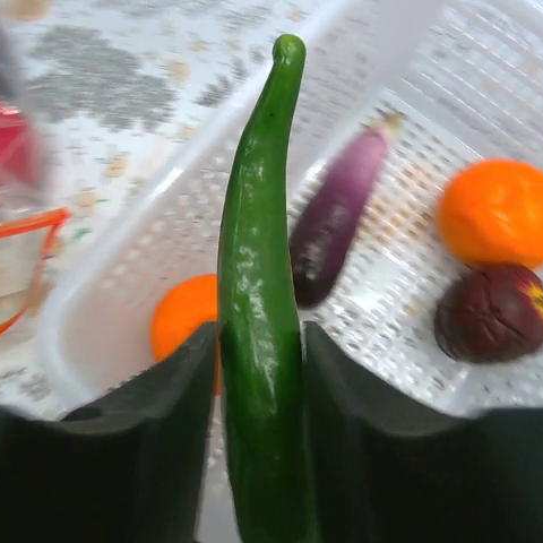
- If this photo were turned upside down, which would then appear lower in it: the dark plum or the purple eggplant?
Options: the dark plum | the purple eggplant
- the purple eggplant
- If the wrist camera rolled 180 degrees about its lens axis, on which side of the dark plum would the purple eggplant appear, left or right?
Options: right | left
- right
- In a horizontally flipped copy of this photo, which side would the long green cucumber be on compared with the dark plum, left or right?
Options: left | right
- right
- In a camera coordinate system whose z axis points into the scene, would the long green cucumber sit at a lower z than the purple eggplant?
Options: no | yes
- yes
